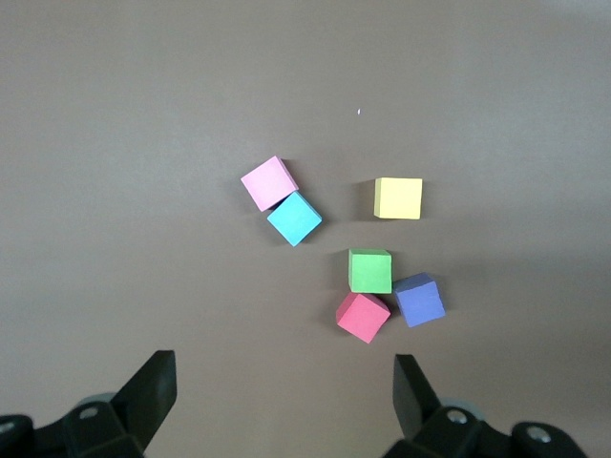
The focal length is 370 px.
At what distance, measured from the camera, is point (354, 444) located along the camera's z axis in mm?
666

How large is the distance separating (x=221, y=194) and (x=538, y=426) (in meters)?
0.572

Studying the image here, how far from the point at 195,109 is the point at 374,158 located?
0.997 feet

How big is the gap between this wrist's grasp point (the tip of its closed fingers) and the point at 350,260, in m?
0.423

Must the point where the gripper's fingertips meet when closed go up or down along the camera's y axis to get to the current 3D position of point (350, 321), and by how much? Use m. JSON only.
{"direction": "down", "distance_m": 0.075}

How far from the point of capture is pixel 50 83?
605 mm

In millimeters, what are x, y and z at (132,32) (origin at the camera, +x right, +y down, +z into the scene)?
(-284, -323, 590)

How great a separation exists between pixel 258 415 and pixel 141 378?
61.0 centimetres

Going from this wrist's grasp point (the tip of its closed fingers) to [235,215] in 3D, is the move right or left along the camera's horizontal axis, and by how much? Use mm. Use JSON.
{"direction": "left", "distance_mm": 112}

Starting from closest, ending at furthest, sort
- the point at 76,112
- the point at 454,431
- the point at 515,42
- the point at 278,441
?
the point at 454,431, the point at 515,42, the point at 76,112, the point at 278,441

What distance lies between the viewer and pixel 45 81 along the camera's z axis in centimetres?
60.5

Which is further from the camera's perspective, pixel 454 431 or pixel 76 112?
pixel 76 112

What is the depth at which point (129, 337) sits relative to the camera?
2.151 ft

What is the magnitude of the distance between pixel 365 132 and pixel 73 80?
487mm

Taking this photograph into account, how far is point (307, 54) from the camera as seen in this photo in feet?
1.920

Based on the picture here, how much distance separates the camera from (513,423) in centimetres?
65.0

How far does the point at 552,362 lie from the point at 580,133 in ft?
1.267

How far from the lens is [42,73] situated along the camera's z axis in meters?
0.604

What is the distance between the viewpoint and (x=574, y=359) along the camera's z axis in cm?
63.1

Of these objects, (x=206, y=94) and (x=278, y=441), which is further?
(x=278, y=441)

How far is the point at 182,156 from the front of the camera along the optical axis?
0.613 m

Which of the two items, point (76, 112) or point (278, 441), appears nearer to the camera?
point (76, 112)

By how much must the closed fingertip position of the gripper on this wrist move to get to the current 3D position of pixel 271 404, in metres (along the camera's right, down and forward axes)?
(-0.056, 0.245, 0.498)

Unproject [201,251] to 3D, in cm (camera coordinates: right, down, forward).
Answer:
(-18.2, 3.1, 63.2)

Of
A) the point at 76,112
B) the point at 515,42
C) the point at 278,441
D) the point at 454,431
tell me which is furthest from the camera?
the point at 278,441

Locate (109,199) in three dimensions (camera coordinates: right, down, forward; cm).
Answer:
(-33.9, -5.7, 62.6)

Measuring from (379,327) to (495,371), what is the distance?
0.789 feet
